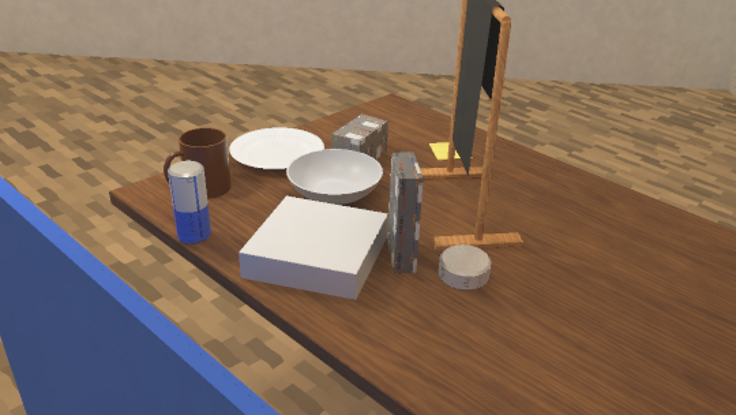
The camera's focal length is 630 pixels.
How far is the bowl located at [334, 175] from me, looking through this camera? 4.3 feet.
Estimate the real-world distance between the plate located at [273, 148] and the bowl located at [334, 175]. 0.6 feet.
I'm trying to figure out how much farther back the plate located at [273, 148] is than the box located at [404, 212]. Any idea? 1.4 feet.
Depth of the mug located at [206, 156] from the viewer? 3.9 feet.
Please estimate how far the box located at [404, 212] lies from the mug located at [206, 156]. 1.4 feet.
Tell me the distance between the spot at pixel [398, 103] and the spot at pixel [401, 369]. 3.1 feet.
I want to know how far the spot at pixel [203, 134] is from the camera. 4.1 feet.
